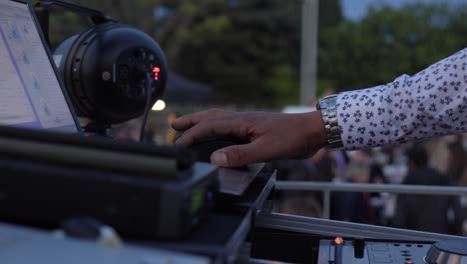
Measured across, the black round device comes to 0.19 meters.
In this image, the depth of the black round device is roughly 1.46 meters.
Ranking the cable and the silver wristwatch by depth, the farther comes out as the cable.
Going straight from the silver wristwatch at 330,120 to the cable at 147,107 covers 0.38 meters.
